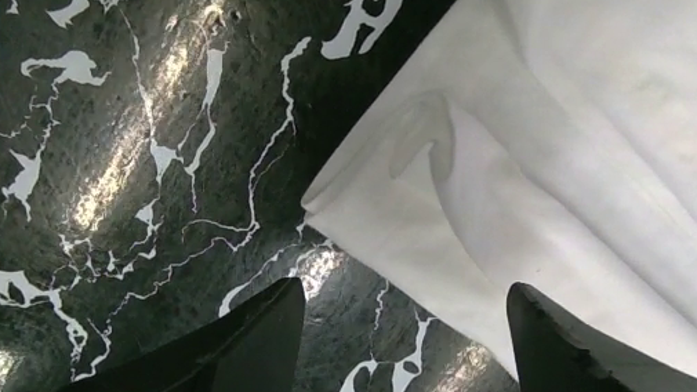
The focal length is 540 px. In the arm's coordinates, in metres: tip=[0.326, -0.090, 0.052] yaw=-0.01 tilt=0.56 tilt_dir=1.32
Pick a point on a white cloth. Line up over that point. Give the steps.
White cloth: pixel (617, 131)
Where the gripper would land: (390, 253)
Offset right in the image ≈ 0.080 m
Offset up in the image ≈ 0.040 m
Image right, in the arm's axes = (cos(yaw), sin(yaw)) = (cos(-0.01), sin(-0.01)) = (1.000, -0.010)
Image up, in the arm's axes = (-sin(yaw), cos(yaw)) = (0.010, 1.000)
Move = offset right × image right + offset up × image up = 0.080 × (1.000, -0.010) + 0.040 × (0.010, 1.000) = (0.080, 0.039) m
New position = tip + move = (0.326, -0.090) + (0.080, 0.039) = (0.406, -0.051) m
Length of the move = √(0.080² + 0.039²) = 0.089 m
Lined up before the move (within 0.02 m)? 0.089 ≥ 0.02, so no
